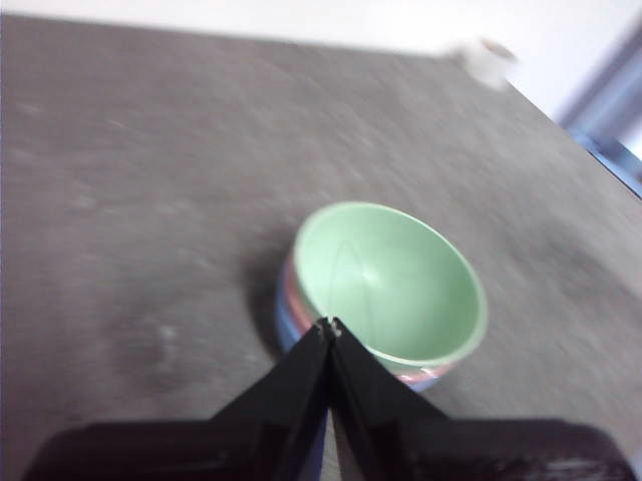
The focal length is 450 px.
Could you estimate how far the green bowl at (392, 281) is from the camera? 16.7 inches.
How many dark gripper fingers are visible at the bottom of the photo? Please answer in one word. Two
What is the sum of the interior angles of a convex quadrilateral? 360 degrees
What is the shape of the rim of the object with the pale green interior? The rim is round.
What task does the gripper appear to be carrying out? Reaching for a bowl
